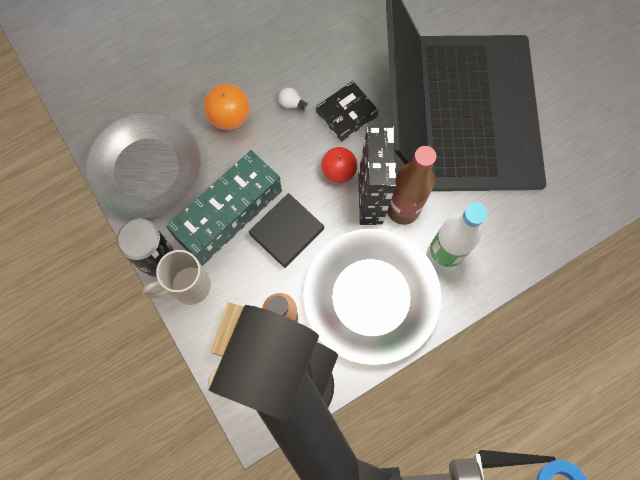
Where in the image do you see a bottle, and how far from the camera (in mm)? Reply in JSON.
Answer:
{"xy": [456, 238], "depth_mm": 942}

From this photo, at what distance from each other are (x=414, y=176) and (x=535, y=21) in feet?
1.691

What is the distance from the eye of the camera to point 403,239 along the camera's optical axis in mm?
1086

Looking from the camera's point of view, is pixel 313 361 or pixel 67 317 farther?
pixel 67 317

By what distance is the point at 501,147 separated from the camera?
1.146 metres

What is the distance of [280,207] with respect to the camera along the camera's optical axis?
3.602 feet

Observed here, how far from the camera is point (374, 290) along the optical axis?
3.545 ft

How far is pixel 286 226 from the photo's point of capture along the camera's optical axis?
1.089 m

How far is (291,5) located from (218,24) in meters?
0.145

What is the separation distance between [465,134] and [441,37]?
203 mm

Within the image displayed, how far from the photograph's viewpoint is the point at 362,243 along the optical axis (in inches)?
43.00

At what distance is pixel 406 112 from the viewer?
3.374ft

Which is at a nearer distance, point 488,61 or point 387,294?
point 387,294

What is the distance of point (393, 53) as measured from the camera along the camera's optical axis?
3.289ft

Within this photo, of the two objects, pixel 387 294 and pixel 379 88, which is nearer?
pixel 387 294

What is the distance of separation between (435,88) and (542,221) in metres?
0.308

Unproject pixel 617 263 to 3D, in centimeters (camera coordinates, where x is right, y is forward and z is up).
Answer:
(83.8, 180.4, -6.6)

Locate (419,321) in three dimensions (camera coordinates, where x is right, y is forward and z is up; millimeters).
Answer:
(164, 1058, -135)
